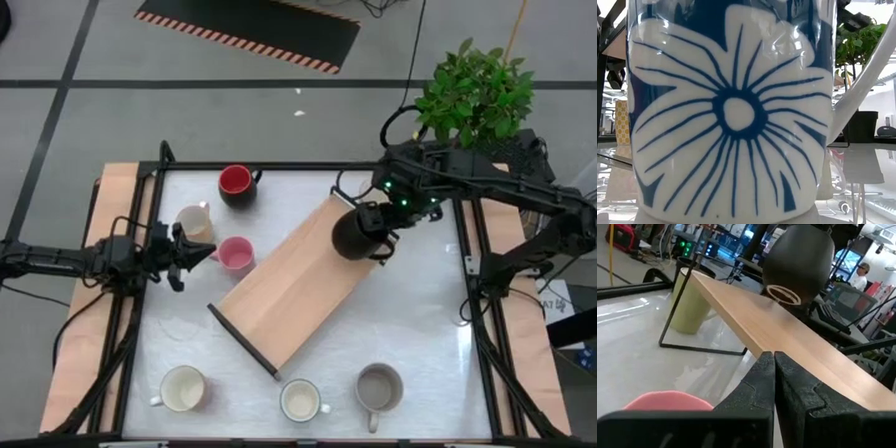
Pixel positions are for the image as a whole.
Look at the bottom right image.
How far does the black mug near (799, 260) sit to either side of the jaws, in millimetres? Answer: 71 to the right
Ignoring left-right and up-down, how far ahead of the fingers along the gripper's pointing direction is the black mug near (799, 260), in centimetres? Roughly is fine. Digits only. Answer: 32
